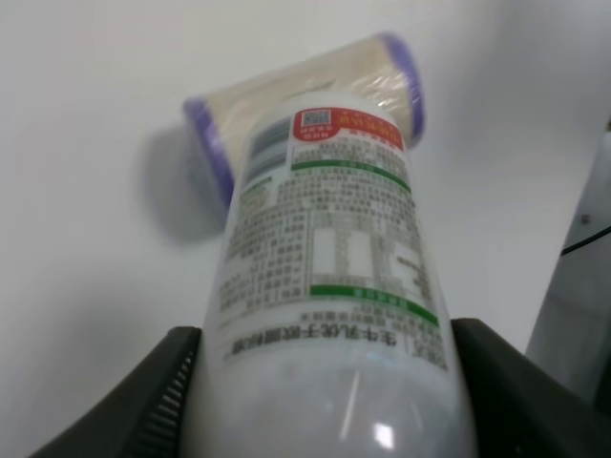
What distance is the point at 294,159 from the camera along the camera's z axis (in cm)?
11.8

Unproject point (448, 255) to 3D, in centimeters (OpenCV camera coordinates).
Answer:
(8.4, 1.5, 35.2)

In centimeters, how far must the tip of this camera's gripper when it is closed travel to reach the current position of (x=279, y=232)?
3.3

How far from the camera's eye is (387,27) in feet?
1.13

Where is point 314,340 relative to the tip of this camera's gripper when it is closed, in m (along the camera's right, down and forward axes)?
(-0.003, -0.012, -0.035)

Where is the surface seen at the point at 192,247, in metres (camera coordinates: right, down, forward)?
(-0.064, 0.010, 0.321)

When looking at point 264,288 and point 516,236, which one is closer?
point 264,288

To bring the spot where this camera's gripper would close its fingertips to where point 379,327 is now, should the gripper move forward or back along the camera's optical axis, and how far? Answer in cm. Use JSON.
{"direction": "back", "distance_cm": 3.2}

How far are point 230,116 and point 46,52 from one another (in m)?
0.12

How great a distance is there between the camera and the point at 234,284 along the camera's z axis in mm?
103

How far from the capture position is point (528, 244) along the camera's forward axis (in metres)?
0.36

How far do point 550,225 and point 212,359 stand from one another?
1.055 feet

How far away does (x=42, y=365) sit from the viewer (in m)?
0.30

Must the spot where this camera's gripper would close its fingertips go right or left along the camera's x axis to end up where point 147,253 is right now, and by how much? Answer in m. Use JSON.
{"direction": "left", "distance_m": 0.091}

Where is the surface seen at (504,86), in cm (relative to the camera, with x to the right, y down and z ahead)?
(12.0, -8.8, 36.0)

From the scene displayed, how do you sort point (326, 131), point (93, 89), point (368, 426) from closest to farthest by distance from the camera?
point (368, 426), point (326, 131), point (93, 89)

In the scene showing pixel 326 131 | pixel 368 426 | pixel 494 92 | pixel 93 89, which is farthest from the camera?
pixel 494 92

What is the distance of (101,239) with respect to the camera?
1.020 feet

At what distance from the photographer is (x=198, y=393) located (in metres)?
0.09

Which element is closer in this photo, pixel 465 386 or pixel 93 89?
pixel 465 386

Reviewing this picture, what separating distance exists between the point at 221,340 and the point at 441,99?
29.0 centimetres

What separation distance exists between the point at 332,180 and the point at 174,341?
0.04 metres

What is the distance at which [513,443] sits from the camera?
2.99 inches

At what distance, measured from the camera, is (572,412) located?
7.7 centimetres

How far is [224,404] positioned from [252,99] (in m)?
0.20
